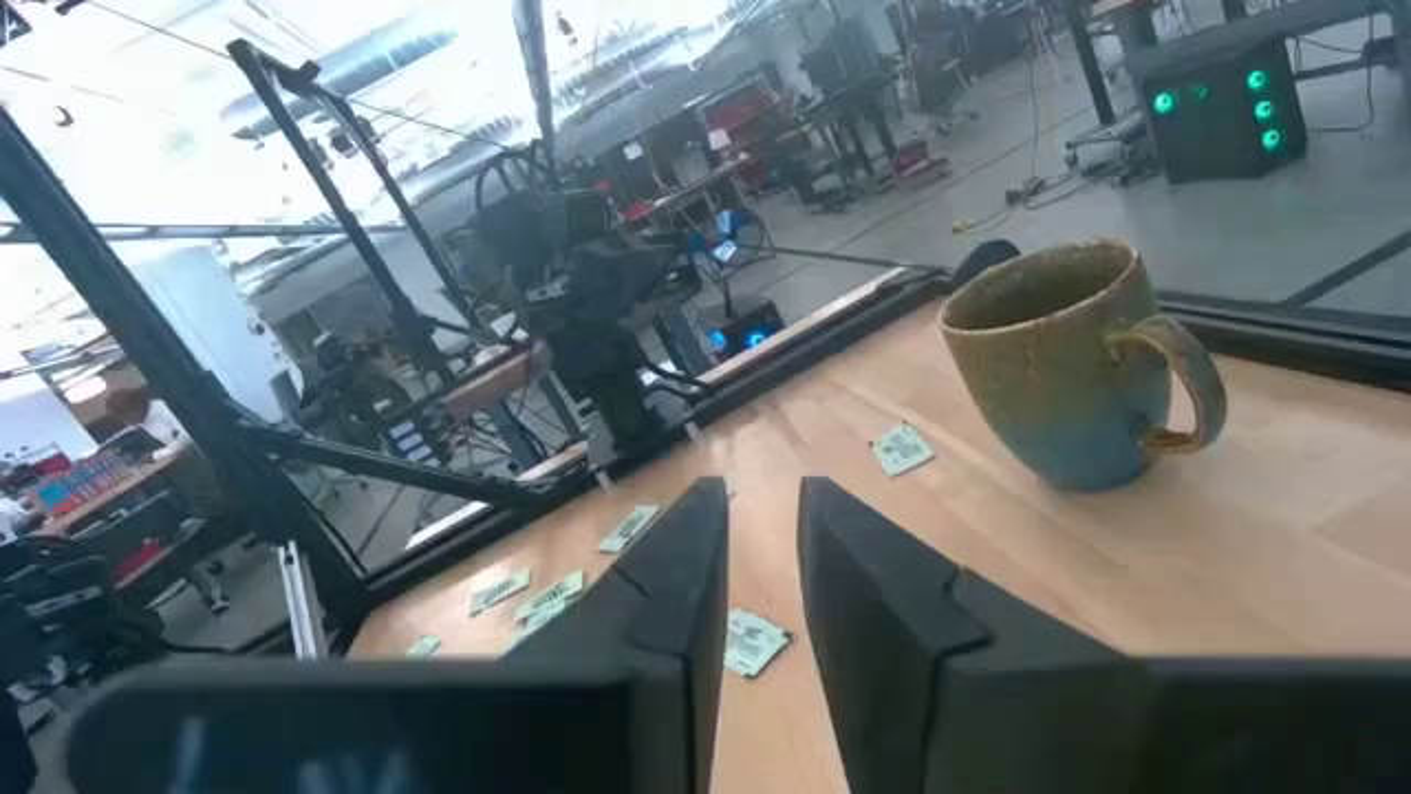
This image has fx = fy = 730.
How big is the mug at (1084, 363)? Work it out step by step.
Physical size ≈ 13.4 cm
Endpoints: (1030, 254), (1139, 473)
Size in the image = √((1139 - 1030)² + (473 - 254)²) = 245 px
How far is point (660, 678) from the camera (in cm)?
5.1
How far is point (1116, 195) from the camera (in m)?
3.50
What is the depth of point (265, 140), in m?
2.85
